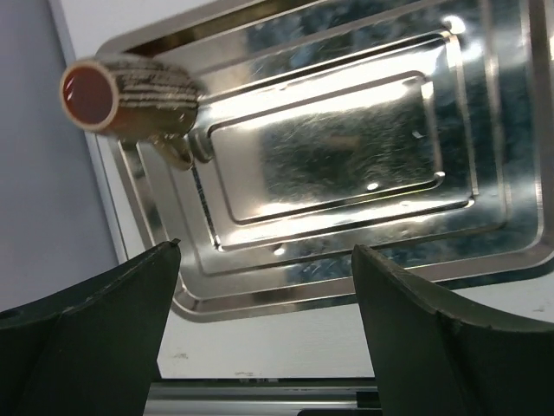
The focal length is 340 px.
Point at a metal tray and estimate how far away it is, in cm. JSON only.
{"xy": [385, 125], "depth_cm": 26.0}
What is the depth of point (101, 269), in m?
0.353
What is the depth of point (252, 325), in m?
0.327
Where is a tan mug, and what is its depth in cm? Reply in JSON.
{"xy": [133, 99], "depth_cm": 21.2}
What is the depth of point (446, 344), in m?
0.066
